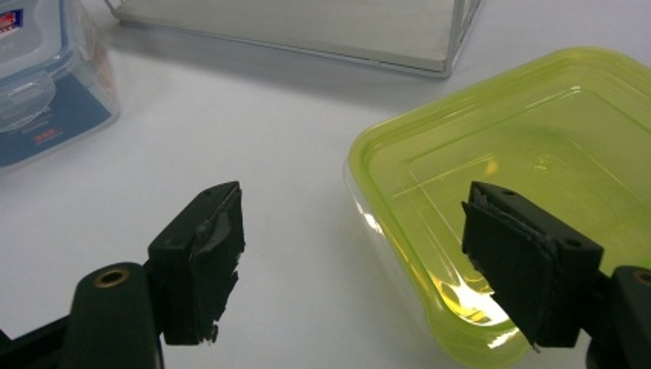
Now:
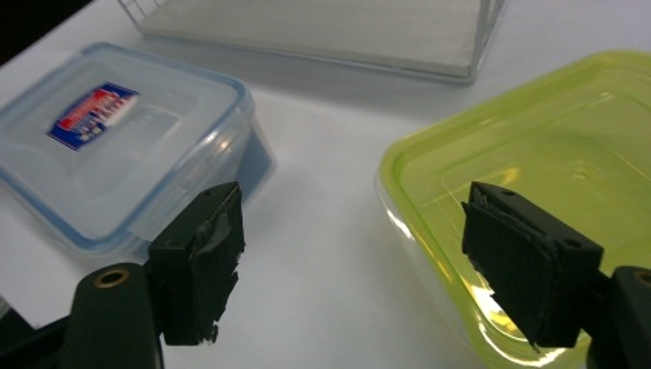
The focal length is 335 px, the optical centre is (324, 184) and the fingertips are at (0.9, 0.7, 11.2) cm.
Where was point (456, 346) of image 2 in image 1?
[419, 336]
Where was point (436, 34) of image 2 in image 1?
[414, 29]
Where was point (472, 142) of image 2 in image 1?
[442, 133]
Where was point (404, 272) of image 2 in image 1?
[371, 265]
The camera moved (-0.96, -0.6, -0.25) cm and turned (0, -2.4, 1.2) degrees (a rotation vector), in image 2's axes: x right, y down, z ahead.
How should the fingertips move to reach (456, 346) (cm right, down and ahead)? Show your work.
Match in image 1: (419, 336)
Lens distortion: small
Corrected for the turn = (419, 336) rotated by (0, 2.4, -1.2) degrees = (438, 336)
Disparity in x = 438 - 456 = -18 px
Pixels from centre = 438 - 324 = 114 px
Depth = (focal length * move right - pixels from centre * move ahead) / disparity = (335 * (-0.96) - 114 * (-0.25)) / (-18) = (-321.6 - (-28.5)) / (-18) = -293.1 / (-18) = 16.3 cm
Right of the camera = (x - centre x) * depth / focal length = (456 - 324) * 16.3 / 335 = 6.4 cm
Down from the camera = (y - centre y) * depth / focal length = (346 - 184) * 16.3 / 335 = 7.9 cm
From the fingertips = (right, down, depth) - fingertips = (6.4, 7.9, 16.3) - (0.9, 0.7, 11.2) = (5.5, 7.2, 5.1) cm
If I closed now, would that point be between the fingertips? no
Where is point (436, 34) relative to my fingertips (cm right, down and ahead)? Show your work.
Match in image 1: (414, 29)
Lens distortion: small, but the shift is too small to rely on once the turn is undone
Depth by eye ≈ 26.7 cm
Right of the camera = (x - centre x) * depth / focal length = (436 - 324) * 26.7 / 335 = 8.9 cm
Down from the camera = (y - centre y) * depth / focal length = (34 - 184) * 26.7 / 335 = -12.0 cm
From the fingertips = (right, down, depth) - fingertips = (8.9, -12.0, 26.7) - (0.9, 0.7, 11.2) = (8.0, -12.7, 15.5) cm
If I closed now, would that point be between the fingertips? no
